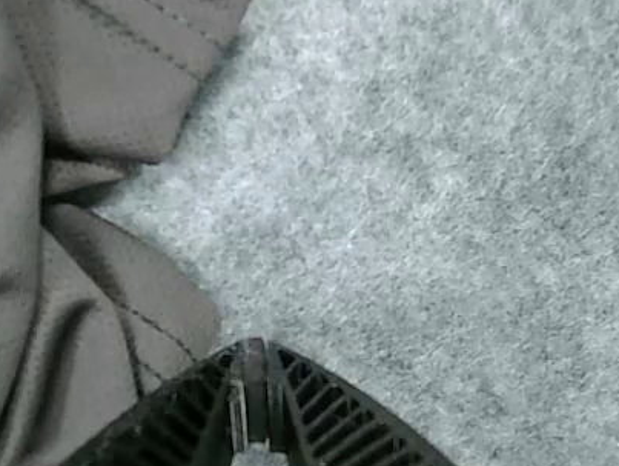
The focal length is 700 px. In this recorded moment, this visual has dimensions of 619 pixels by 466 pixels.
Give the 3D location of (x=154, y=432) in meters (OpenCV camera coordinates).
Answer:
(-0.023, 0.029, 0.102)

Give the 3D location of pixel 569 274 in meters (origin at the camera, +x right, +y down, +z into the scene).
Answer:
(0.066, 0.011, 0.179)

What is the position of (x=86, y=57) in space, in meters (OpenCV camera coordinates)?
(-0.041, -0.032, 0.127)

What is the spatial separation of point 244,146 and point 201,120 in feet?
0.04

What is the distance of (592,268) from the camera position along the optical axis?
7.11 inches

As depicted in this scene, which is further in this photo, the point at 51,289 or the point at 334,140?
the point at 334,140

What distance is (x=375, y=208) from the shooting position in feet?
0.54

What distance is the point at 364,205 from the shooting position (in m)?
0.16

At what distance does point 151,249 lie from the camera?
0.14 meters

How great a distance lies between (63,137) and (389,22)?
0.250 feet

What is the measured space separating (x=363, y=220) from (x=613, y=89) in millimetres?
70

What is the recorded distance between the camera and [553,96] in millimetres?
171

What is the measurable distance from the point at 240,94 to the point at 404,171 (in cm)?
4.2

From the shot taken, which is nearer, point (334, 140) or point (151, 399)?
point (151, 399)

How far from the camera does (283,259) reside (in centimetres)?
15.9

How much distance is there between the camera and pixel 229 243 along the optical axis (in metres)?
0.15

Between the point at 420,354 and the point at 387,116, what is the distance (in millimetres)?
58

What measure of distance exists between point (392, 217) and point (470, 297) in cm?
2.9

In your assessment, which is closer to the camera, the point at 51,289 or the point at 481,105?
the point at 51,289

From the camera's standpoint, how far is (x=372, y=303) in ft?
0.55

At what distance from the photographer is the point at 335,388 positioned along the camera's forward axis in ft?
0.37
